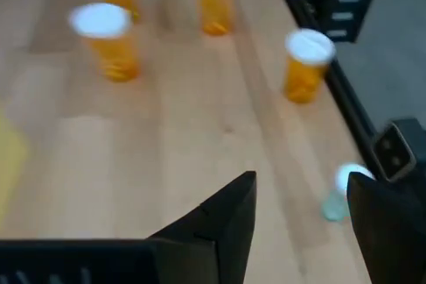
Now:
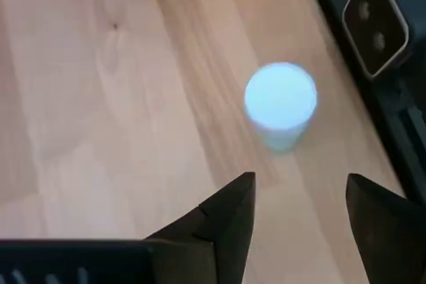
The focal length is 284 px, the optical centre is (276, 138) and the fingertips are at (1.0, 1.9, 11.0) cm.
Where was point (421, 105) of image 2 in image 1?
[420, 199]
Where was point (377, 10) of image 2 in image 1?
[394, 144]
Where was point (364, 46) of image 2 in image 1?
[386, 163]
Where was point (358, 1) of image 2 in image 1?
[383, 139]
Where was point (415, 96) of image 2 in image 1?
[416, 194]
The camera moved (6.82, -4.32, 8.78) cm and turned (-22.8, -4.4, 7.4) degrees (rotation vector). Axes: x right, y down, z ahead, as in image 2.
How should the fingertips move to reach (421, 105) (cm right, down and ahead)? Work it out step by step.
In image 1: (420, 199)
Lens distortion: small
Corrected for the turn = (420, 199) rotated by (22.8, 4.4, -7.4) degrees = (450, 63)
Disparity in y = 63 - 105 = -42 px
Pixels from centre = 63 - 138 = -75 px
Depth = (focal length * move down - pixels from centre * move ahead) / disparity = (284 * (-4.32) - (-75) * 8.78) / (-42) = (-1226.88 - (-658.5)) / (-42) = -568.38 / (-42) = 13.5 cm
Right of the camera = (x - centre x) * depth / focal length = (421 - 276) * 13.5 / 284 = 6.9 cm
Down from the camera = (y - centre y) * depth / focal length = (105 - 138) * 13.5 / 284 = -1.6 cm
Offset = (right, down, depth) - fingertips = (6.9, -1.6, 13.5) - (1.0, 1.9, 11.0) = (5.9, -3.5, 2.5) cm
Would closing now pinch that exact spot? no
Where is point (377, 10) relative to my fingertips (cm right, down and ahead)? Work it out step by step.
In image 1: (394, 144)
Lens distortion: small
Corrected for the turn = (394, 144) rotated by (22.8, 4.4, -7.4) degrees = (424, 4)
Disparity in x = 424 - 377 = 47 px
Pixels from centre = 424 - 276 = 148 px
Depth = (focal length * move right - pixels from centre * move ahead) / disparity = (284 * 6.82 - 148 * 8.78) / 47 = (1936.88 - 1299.44) / 47 = 637.44 / 47 = 13.6 cm
Right of the camera = (x - centre x) * depth / focal length = (377 - 276) * 13.6 / 284 = 4.8 cm
Down from the camera = (y - centre y) * depth / focal length = (10 - 138) * 13.6 / 284 = -6.1 cm
Offset = (right, down, depth) - fingertips = (4.8, -6.1, 13.6) - (1.0, 1.9, 11.0) = (3.8, -8.0, 2.6) cm
Would closing now pinch that exact spot? no
